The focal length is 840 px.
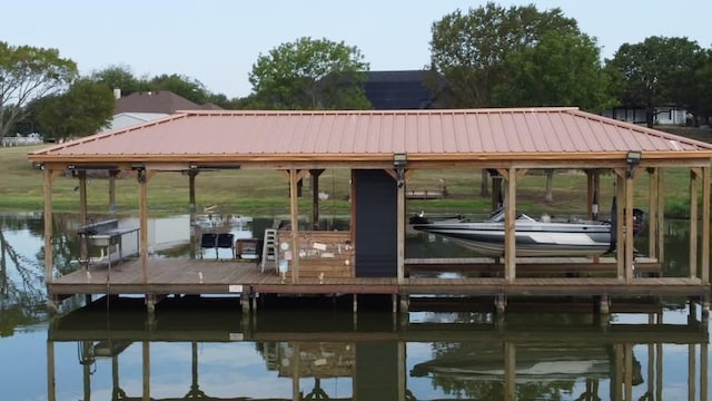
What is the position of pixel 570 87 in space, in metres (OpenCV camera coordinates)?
(9.27, -4.89, 36.31)

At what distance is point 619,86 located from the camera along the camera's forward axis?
4953cm

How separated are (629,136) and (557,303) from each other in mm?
3423

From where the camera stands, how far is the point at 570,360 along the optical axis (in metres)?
12.3

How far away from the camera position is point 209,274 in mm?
15633

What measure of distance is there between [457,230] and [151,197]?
24.4 meters

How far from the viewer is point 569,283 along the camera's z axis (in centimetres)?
1467

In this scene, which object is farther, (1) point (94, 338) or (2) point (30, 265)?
(2) point (30, 265)

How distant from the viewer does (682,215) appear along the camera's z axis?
3173 centimetres

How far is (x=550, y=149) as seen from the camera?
1437 centimetres

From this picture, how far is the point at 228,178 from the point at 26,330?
28759 millimetres

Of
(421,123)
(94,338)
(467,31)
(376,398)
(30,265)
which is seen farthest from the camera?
(467,31)

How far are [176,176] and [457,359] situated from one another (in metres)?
34.5

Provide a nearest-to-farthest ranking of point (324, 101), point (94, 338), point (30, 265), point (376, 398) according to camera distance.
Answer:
point (376, 398) → point (94, 338) → point (30, 265) → point (324, 101)

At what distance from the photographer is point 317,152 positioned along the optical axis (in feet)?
47.8

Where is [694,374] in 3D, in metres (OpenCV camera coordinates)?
(4.65, 2.39, 11.52)

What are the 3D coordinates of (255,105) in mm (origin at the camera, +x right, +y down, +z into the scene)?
(-5578, -5270, 46500)

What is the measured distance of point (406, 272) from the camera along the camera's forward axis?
17.3m

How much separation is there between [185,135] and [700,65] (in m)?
54.8

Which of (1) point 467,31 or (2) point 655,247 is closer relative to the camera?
(2) point 655,247

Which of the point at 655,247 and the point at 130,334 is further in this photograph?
the point at 655,247

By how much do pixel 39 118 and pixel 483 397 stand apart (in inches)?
2160

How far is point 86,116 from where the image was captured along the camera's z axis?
55625 mm
